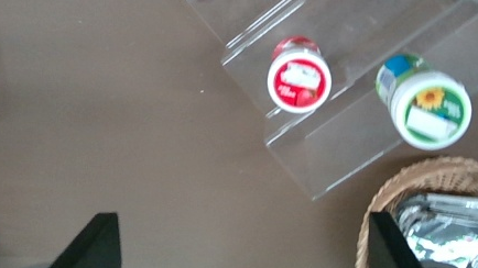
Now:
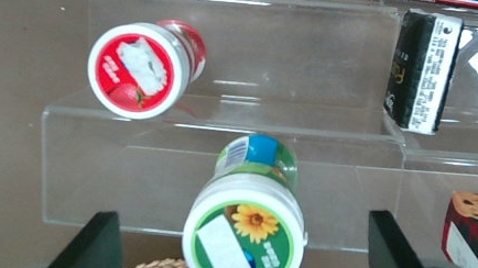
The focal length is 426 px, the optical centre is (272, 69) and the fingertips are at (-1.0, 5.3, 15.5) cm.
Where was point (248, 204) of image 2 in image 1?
[419, 93]
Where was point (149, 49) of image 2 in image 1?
[297, 65]
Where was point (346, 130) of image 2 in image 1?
[432, 16]
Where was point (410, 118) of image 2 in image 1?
out of view
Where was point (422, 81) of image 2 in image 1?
out of view
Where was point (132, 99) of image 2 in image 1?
[309, 97]
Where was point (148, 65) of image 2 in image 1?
[303, 73]
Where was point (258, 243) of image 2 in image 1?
[440, 107]
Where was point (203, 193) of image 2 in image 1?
[392, 108]
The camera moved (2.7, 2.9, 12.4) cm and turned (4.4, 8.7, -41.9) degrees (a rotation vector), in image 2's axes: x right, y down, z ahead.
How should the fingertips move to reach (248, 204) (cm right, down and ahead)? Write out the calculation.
In image 1: (419, 93)
Lens distortion: small
Corrected for the turn = (419, 93) rotated by (-4.4, -8.7, 41.9) degrees = (294, 190)
Parallax in x = 294 - 248 = 46 px
Pixels from centre = 294 - 272 = 22 px
Depth = (focal length * move right - pixels from centre * move ahead) / parallax = (426 * 2.7 - 22 * 12.4) / 46 = (1150.2 - 272.8) / 46 = 877.4 / 46 = 19.1 cm
Right of the camera = (x - centre x) * depth / focal length = (248 - 272) * 19.1 / 426 = -1.1 cm
Down from the camera = (y - centre y) * depth / focal length = (204 - 69) * 19.1 / 426 = 6.1 cm
Offset = (right, down, depth) - fingertips = (-1.1, 6.1, 19.1) - (-1.0, 5.3, 15.5) = (-0.1, 0.8, 3.6) cm
Would closing now pinch that exact spot? no
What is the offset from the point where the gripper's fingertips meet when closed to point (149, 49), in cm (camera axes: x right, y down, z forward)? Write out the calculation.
In image 1: (297, 65)
Lens distortion: small
Corrected for the turn = (297, 65) rotated by (-4.4, -8.7, 41.9) degrees = (222, 90)
Parallax in x = 222 - 149 = 73 px
Pixels from centre = 222 - 272 = -50 px
Depth = (focal length * move right - pixels from centre * move ahead) / parallax = (426 * 2.7 - (-50) * 12.4) / 73 = (1150.2 - (-620)) / 73 = 1770.2 / 73 = 24.2 cm
Right of the camera = (x - centre x) * depth / focal length = (149 - 272) * 24.2 / 426 = -7.0 cm
Down from the camera = (y - centre y) * depth / focal length = (49 - 69) * 24.2 / 426 = -1.1 cm
Offset = (right, down, depth) - fingertips = (-7.0, -1.1, 24.2) - (-1.0, 5.3, 15.5) = (-6.0, -6.4, 8.7) cm
Would closing now pinch that exact spot? no
